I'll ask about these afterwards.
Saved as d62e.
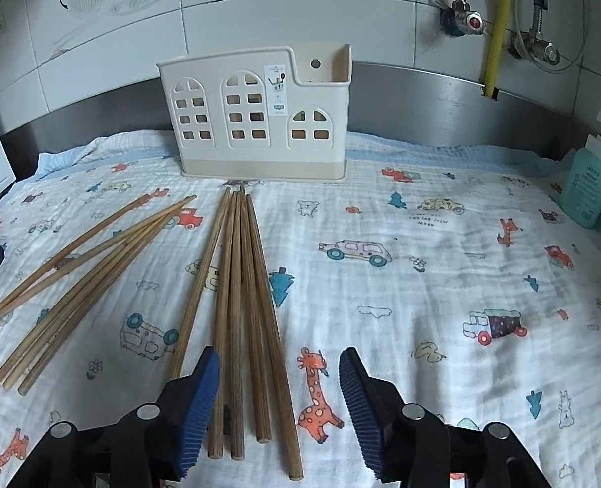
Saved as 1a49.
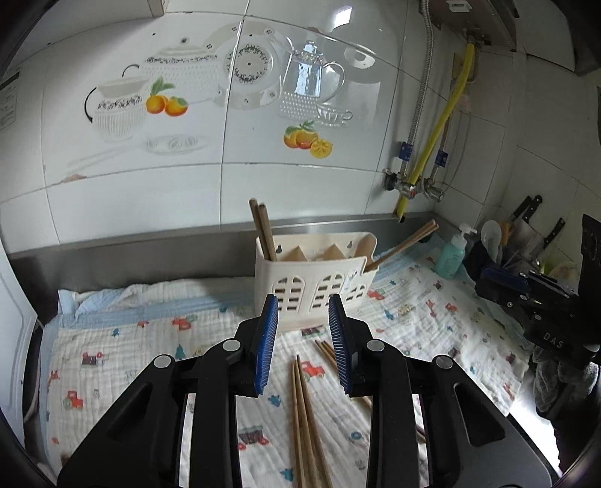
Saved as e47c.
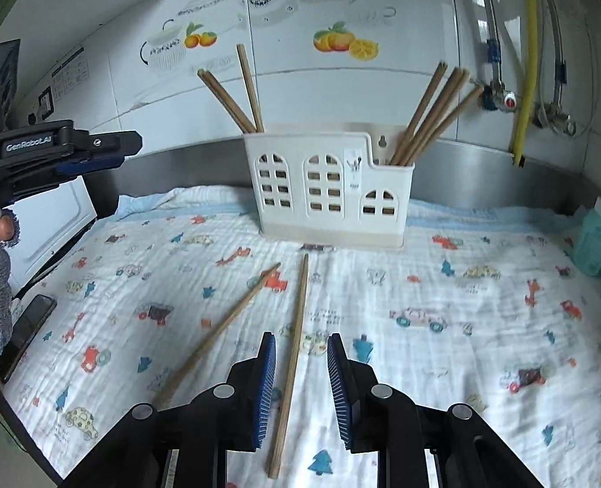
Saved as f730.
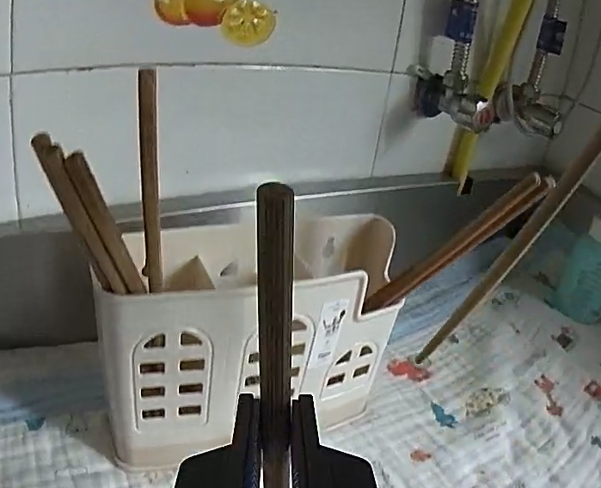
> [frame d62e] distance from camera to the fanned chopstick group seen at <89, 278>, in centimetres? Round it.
about 21 centimetres
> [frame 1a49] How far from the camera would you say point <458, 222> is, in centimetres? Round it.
about 61 centimetres
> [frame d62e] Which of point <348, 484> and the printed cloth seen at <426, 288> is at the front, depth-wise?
point <348, 484>
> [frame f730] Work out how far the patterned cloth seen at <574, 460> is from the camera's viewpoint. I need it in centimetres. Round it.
about 37 centimetres
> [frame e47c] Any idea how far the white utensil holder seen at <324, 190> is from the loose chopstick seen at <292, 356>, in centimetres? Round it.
about 18 centimetres
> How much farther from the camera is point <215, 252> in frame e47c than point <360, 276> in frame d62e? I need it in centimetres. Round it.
14 centimetres
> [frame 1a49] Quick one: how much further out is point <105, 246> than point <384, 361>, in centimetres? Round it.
about 21 centimetres
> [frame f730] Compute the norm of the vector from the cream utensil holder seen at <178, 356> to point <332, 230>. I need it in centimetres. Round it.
about 14 centimetres
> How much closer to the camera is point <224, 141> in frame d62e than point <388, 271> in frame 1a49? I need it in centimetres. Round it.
25 centimetres
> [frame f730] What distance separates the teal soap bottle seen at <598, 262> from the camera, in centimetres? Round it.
about 54 centimetres
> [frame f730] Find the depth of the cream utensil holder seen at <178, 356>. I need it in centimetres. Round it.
about 28 centimetres
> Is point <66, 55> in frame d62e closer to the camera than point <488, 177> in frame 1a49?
yes
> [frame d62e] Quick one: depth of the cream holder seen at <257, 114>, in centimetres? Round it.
about 28 centimetres
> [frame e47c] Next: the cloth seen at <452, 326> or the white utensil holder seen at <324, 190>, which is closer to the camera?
the cloth
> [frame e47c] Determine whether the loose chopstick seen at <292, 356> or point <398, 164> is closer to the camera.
the loose chopstick seen at <292, 356>
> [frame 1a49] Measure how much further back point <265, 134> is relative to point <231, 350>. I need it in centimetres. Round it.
about 27 centimetres
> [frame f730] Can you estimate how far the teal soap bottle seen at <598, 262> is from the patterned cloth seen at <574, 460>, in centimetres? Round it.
about 26 centimetres
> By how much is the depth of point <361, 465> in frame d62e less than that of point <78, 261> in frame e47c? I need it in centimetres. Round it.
26 centimetres
